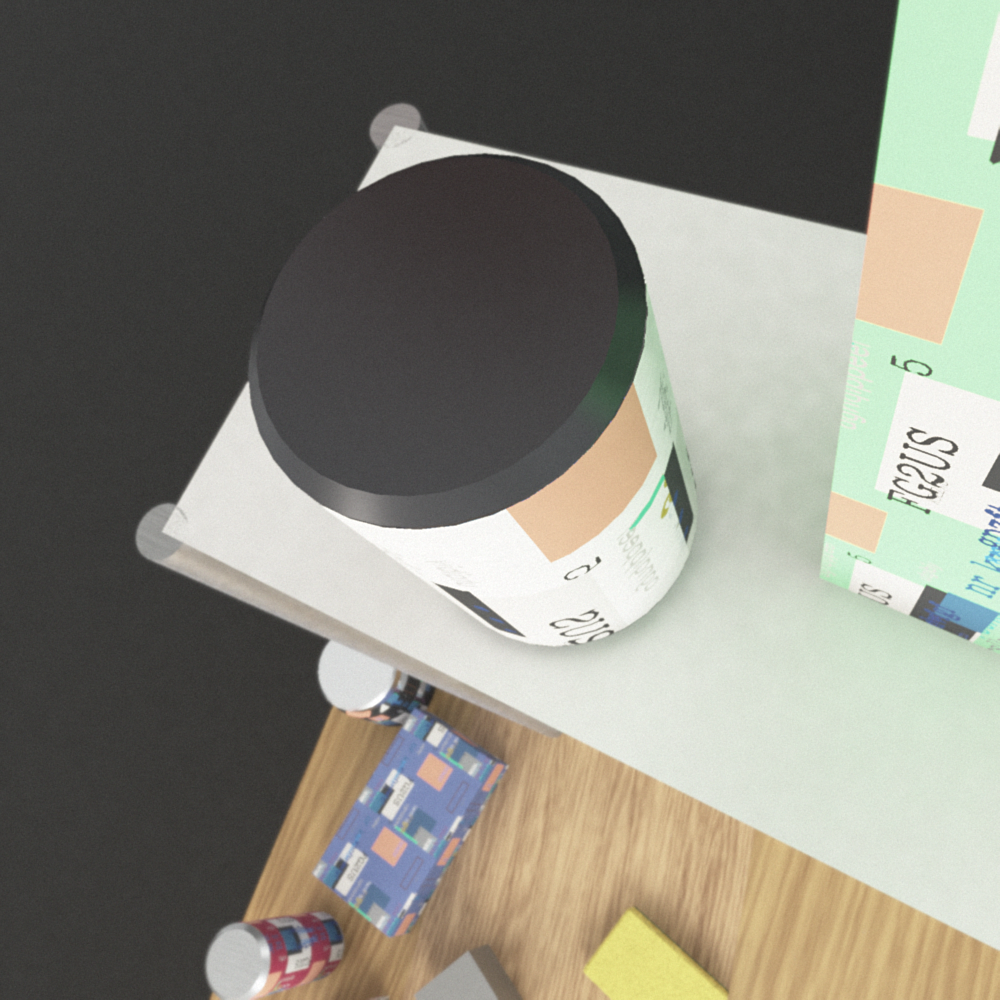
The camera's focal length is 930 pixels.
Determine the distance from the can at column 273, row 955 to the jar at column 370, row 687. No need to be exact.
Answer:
205mm
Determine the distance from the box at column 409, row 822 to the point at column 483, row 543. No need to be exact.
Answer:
658mm
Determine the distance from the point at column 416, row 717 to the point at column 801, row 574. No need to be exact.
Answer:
597mm
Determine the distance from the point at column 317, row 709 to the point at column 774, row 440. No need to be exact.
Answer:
1436mm
